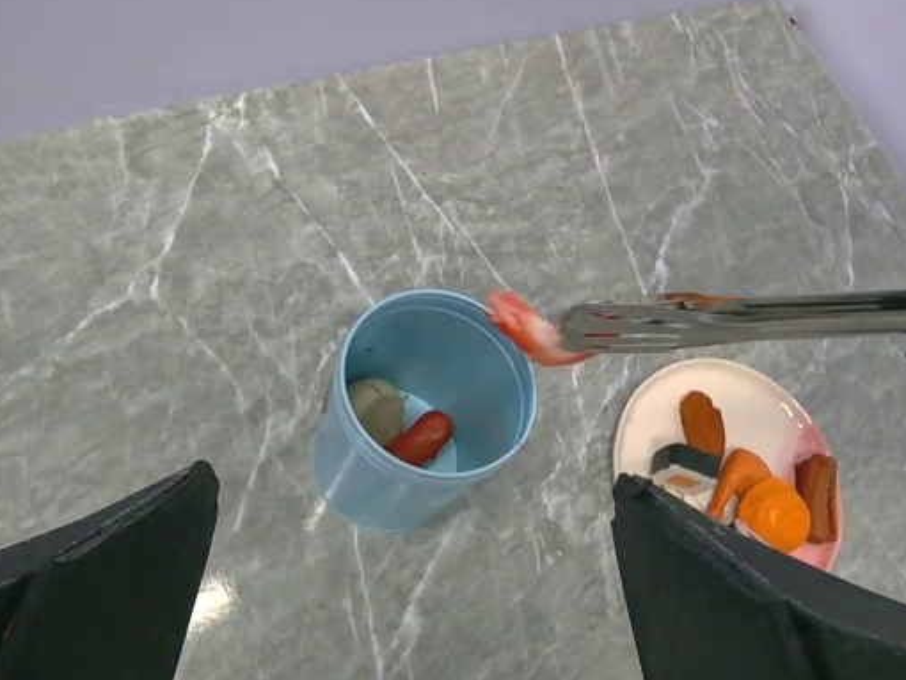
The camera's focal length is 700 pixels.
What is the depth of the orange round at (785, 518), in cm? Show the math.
True size ≈ 5.4 cm
Endpoints: (750, 488), (806, 537)
Size in the image = √((806 − 750)² + (537 − 488)²) = 74 px
Distance from the camera = focal length × true size ÷ size in the image = 700 × 5.4 ÷ 74 = 51.1 cm
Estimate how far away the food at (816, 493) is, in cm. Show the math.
True size ≈ 7.1 cm
Endpoints: (816, 455), (816, 542)
Size in the image = 542 − 455 = 87 px
Distance from the camera = focal length × true size ÷ size in the image = 700 × 7.1 ÷ 87 = 57.1 cm
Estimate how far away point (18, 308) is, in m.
0.47
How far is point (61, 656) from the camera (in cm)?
9.0
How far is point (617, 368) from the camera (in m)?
0.58
